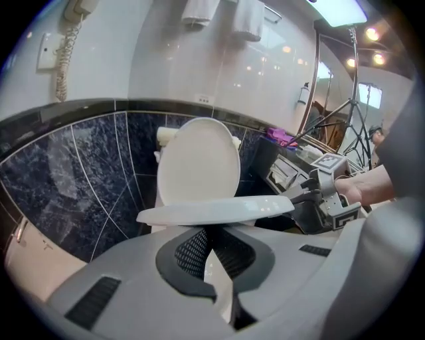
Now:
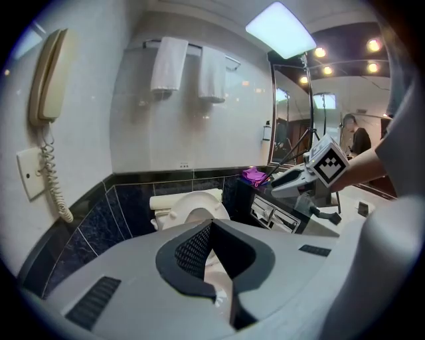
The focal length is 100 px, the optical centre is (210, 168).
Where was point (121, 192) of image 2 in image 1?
[131, 121]
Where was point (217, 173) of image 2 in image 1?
[239, 120]
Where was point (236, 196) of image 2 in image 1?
[255, 155]
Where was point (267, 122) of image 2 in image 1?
[306, 84]
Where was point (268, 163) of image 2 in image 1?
[298, 132]
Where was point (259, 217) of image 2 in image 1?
[277, 181]
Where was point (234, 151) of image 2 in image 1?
[263, 101]
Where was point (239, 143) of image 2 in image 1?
[271, 95]
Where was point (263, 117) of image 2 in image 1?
[303, 79]
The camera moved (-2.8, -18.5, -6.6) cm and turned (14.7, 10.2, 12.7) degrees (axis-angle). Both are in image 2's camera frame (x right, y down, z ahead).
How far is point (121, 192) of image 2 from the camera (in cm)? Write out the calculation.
Match in image 1: (131, 121)
Lens distortion: too large to triangulate
Depth by eye ~ 45.3 cm
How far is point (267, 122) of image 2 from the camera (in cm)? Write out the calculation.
Match in image 1: (306, 84)
Lens distortion: too large to triangulate
Depth by eye ~ 70.8 cm
